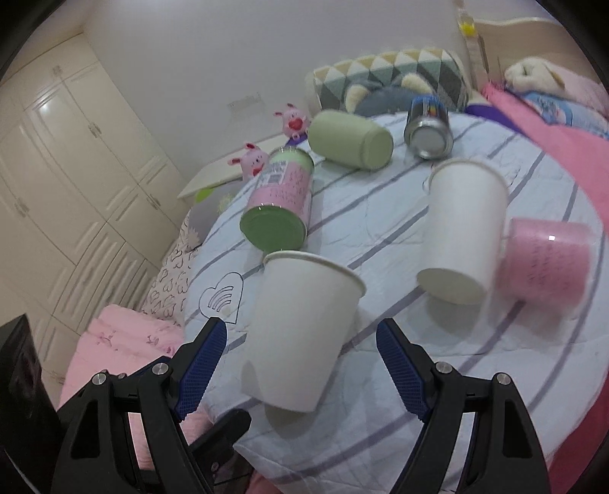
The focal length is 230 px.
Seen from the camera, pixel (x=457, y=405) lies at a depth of 0.05 m.
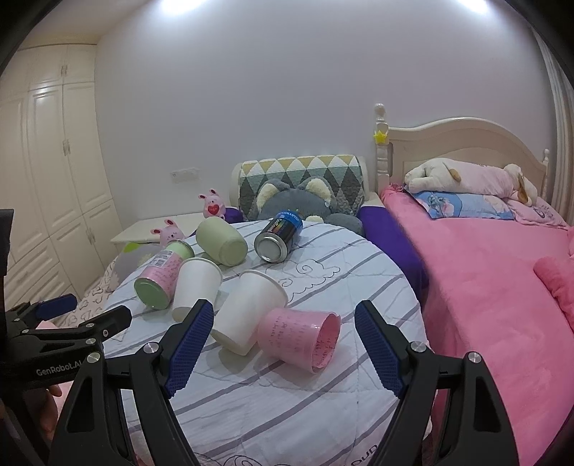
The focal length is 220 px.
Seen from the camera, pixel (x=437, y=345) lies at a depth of 0.45 m.
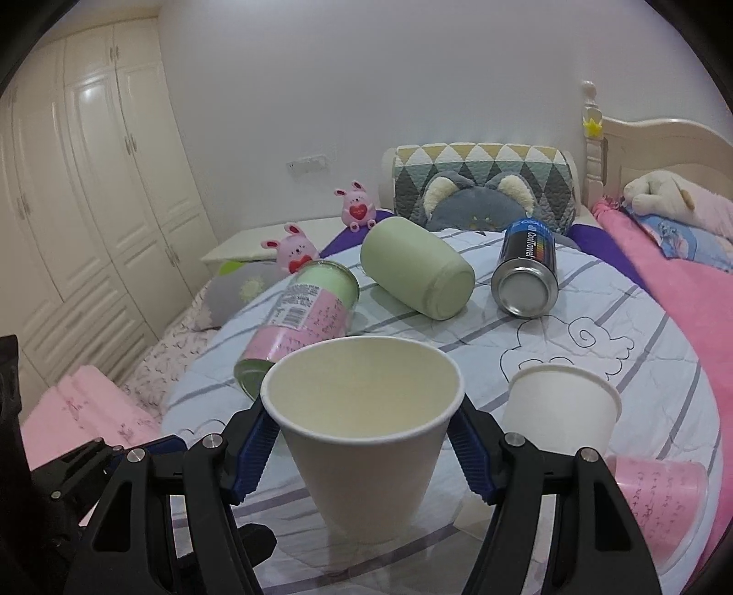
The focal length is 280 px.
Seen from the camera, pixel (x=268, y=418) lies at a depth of 0.09 m.
